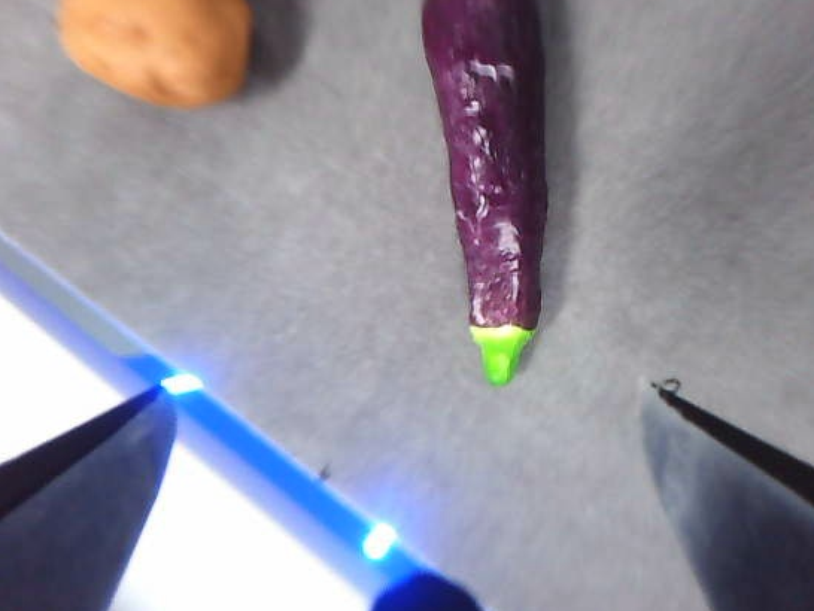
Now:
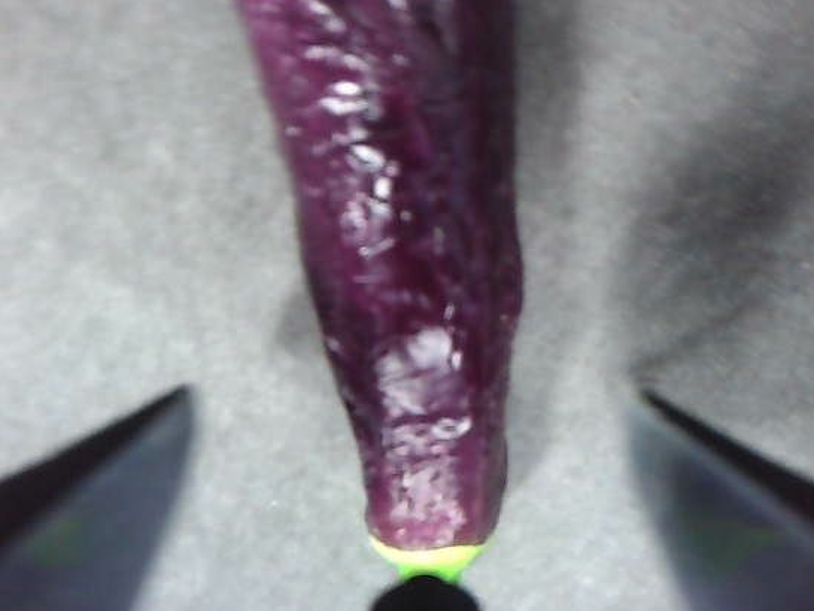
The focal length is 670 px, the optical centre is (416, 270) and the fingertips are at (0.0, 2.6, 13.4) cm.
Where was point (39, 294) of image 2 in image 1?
[309, 226]
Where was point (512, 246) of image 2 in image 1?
[541, 181]
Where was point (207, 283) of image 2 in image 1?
[394, 217]
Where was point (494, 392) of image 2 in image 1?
[531, 240]
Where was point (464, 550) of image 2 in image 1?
[516, 332]
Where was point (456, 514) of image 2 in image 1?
[512, 307]
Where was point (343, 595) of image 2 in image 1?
[451, 395]
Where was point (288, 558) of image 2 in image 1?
[422, 372]
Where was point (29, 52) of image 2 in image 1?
[322, 108]
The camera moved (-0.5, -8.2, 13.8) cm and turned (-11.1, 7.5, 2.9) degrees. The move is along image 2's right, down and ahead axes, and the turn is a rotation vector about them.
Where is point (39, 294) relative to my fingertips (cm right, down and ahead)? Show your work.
In image 1: (309, 226)
Lens distortion: small
Without the rotation = (309, 226) rotated by (11.1, -7.5, -2.9) degrees = (206, 97)
Shift in y = 97 - 294 = -197 px
Pixels from centre = 97 - 270 = -173 px
Depth = (focal length * move down - pixels from centre * move ahead) / shift = (670 * (-8.2) - (-173) * 13.8) / (-197) = (-5494 - (-2387.4)) / (-197) = -3106.6 / (-197) = 15.8 cm
Right of the camera = (x - centre x) * depth / focal length = (39 - 416) * 15.8 / 670 = -8.9 cm
Down from the camera = (y - centre y) * depth / focal length = (294 - 270) * 15.8 / 670 = 0.6 cm
From the fingertips = (right, down, depth) - fingertips = (-8.9, 0.6, 15.8) - (0.0, 2.6, 13.4) = (-8.9, -2.0, 2.4) cm
Would closing now pinch that exact spot? no
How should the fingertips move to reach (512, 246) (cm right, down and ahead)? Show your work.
In image 1: (541, 181)
Lens distortion: small
Without the rotation = (541, 181) rotated by (11.1, -7.5, -2.9) degrees = (447, 42)
Shift in y = 42 - 246 = -204 px
Pixels from centre = 42 - 270 = -228 px
Depth = (focal length * move down - pixels from centre * move ahead) / shift = (670 * (-8.2) - (-228) * 13.8) / (-204) = (-5494 - (-3146.4)) / (-204) = -2347.6 / (-204) = 11.5 cm
Right of the camera = (x - centre x) * depth / focal length = (512 - 416) * 11.5 / 670 = 1.6 cm
Down from the camera = (y - centre y) * depth / focal length = (246 - 270) * 11.5 / 670 = -0.4 cm
From the fingertips = (right, down, depth) - fingertips = (1.6, -0.4, 11.5) - (0.0, 2.6, 13.4) = (1.6, -3.0, -1.9) cm
Would closing now pinch that exact spot? no
